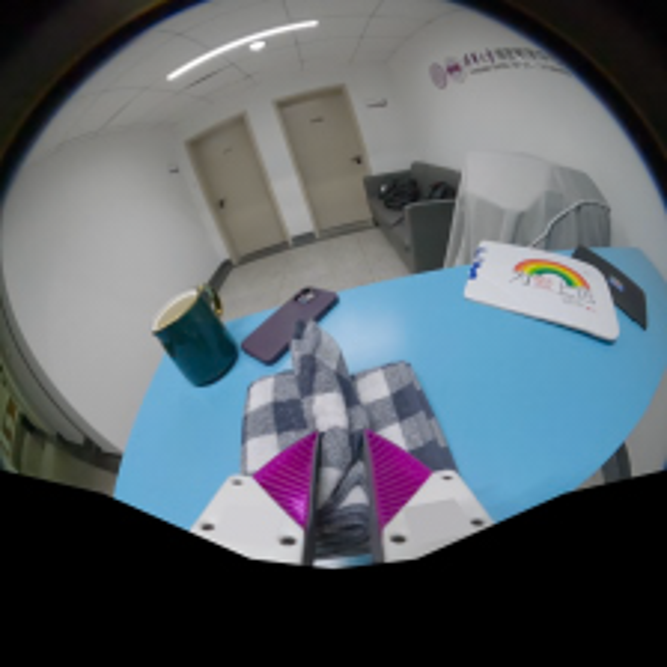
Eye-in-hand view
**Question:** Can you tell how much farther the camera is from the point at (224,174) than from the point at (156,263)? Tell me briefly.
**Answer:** Looks like 2.6 ft.

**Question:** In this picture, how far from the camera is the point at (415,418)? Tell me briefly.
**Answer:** Somewhere near 0.7 ft.

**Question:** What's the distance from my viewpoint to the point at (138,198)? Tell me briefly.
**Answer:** Roughly 6.0 ft.

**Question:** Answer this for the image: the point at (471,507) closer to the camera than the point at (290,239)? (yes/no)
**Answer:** yes

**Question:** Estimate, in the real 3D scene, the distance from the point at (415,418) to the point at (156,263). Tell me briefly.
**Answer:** Estimated: 9.3 ft.

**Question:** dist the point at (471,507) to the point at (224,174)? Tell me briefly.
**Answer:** Best guess: 13.2 ft.

